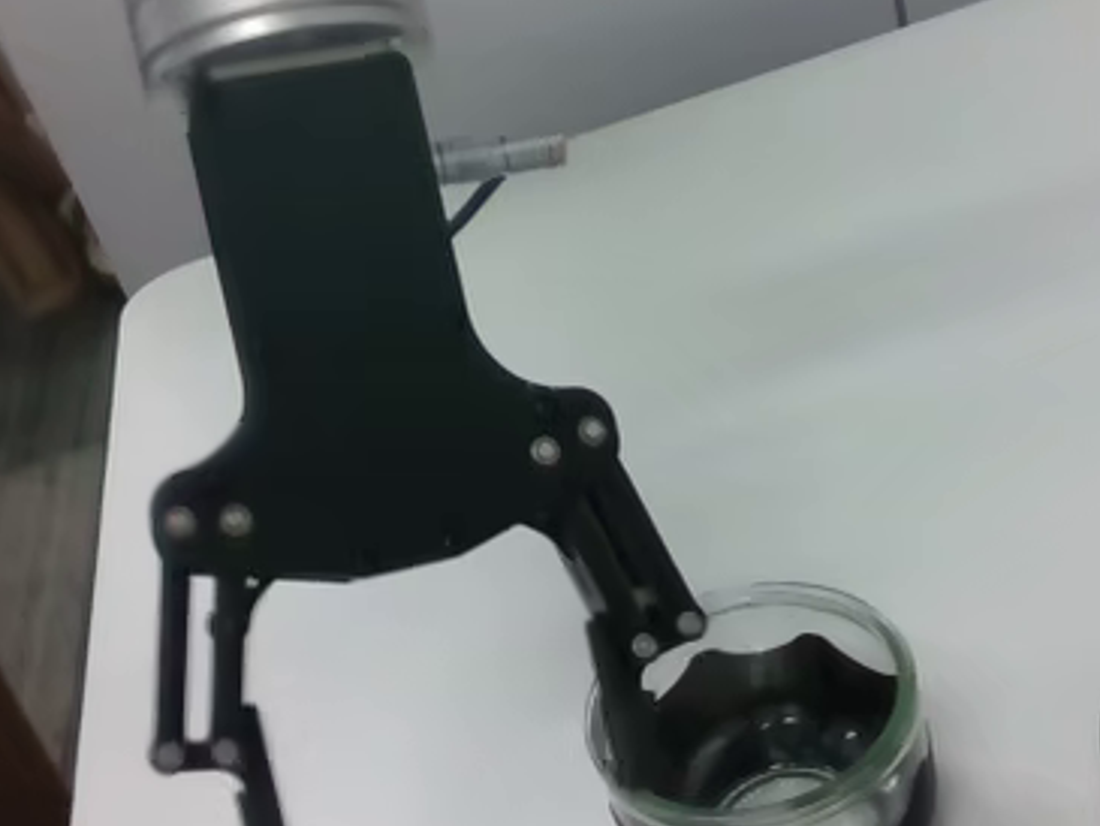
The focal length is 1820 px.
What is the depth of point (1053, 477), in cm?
50.2
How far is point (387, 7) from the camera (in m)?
0.329
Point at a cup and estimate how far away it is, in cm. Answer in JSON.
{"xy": [782, 824], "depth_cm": 38.1}
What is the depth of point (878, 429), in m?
0.540
